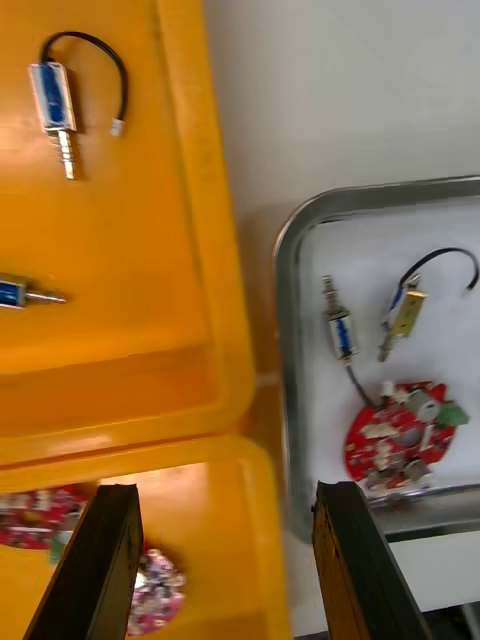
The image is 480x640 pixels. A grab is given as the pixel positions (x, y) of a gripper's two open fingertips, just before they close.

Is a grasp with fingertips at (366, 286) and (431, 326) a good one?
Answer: Yes

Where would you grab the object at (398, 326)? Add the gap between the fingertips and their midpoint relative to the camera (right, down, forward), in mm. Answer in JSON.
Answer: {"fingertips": [[368, 318], [416, 328]], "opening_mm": 35, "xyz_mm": [106, 9, 256]}

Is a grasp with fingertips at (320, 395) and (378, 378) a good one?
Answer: No

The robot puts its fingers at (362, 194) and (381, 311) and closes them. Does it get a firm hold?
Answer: No

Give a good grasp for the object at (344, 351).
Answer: [[310, 340], [363, 323]]

